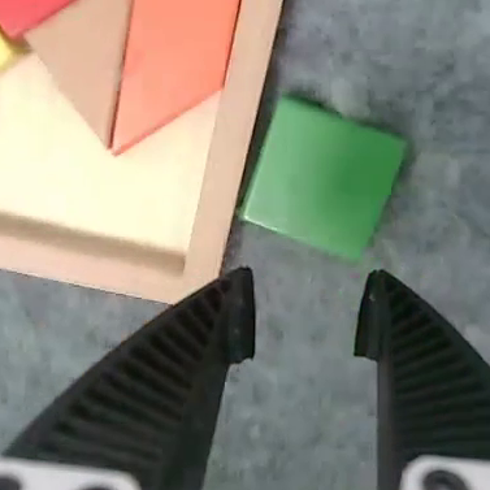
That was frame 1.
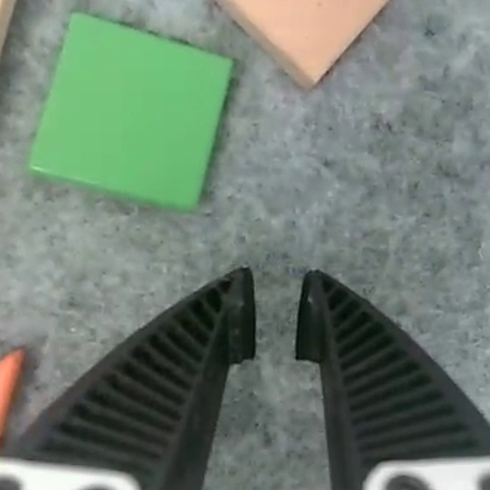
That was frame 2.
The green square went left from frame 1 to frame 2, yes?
Yes

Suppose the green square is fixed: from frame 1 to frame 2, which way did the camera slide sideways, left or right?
Right

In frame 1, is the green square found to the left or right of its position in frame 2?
Right

